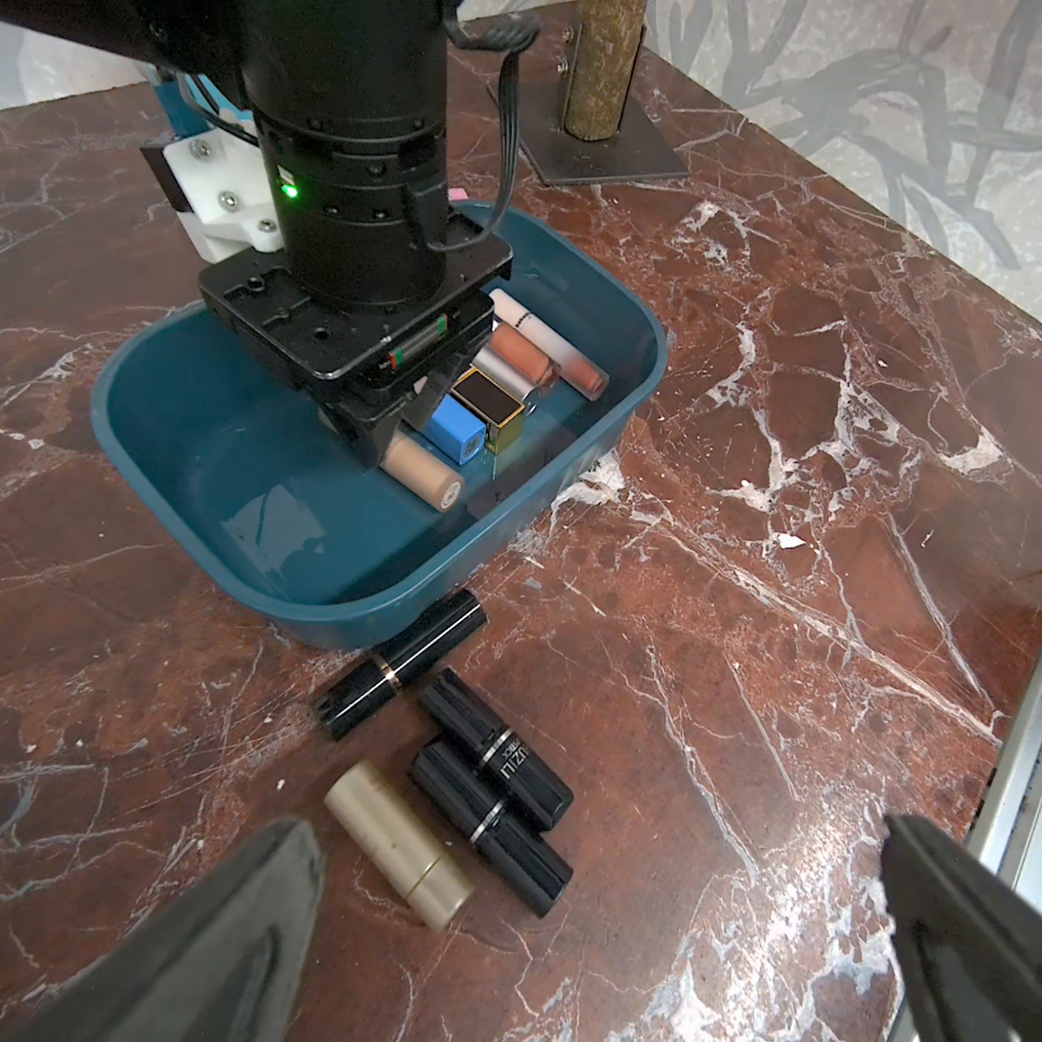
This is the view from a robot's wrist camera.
Question: To reach the square black-and-gold lipstick seen at (493,409), which is stationary, would the gold lipstick seen at (397,843) move closer to the camera or farther from the camera?
Answer: Farther

Question: with the black lipstick seen at (401,664) as reference, is the gold lipstick seen at (397,843) up or down in the image
Answer: Down

Question: To get the gold lipstick seen at (397,843) onto the square black-and-gold lipstick seen at (493,409), is the required image direction down or up?
Answer: Up

